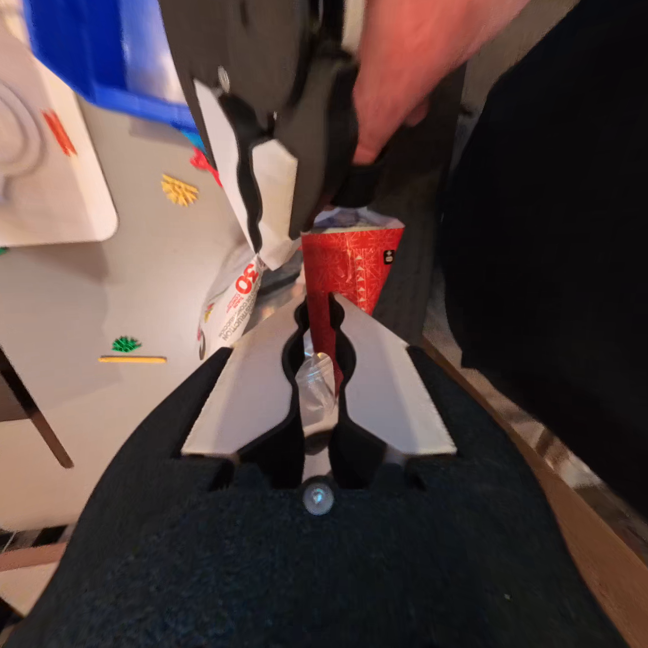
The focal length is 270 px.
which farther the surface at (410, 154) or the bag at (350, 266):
surface at (410, 154)
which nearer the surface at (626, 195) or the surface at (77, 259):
surface at (626, 195)
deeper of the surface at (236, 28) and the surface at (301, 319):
surface at (301, 319)
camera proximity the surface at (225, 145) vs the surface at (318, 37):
surface at (318, 37)
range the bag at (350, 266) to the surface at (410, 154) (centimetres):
26.3
